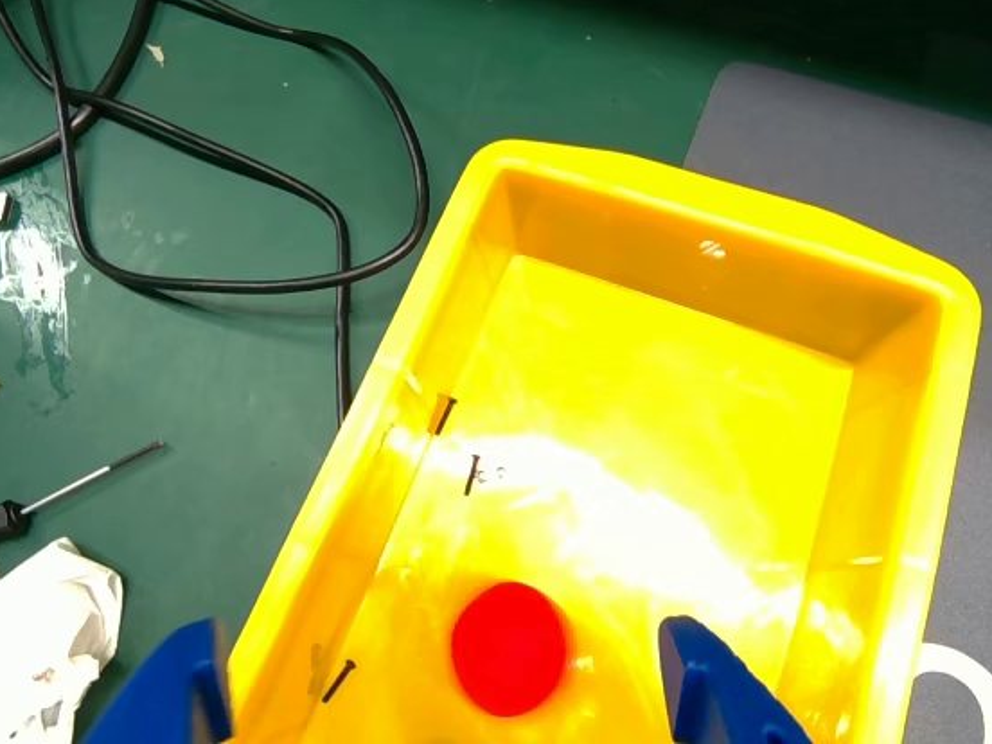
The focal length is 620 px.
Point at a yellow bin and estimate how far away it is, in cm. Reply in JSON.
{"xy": [705, 376], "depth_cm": 19.3}
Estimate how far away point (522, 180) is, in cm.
17.9
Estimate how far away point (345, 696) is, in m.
0.176
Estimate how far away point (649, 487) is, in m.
0.184
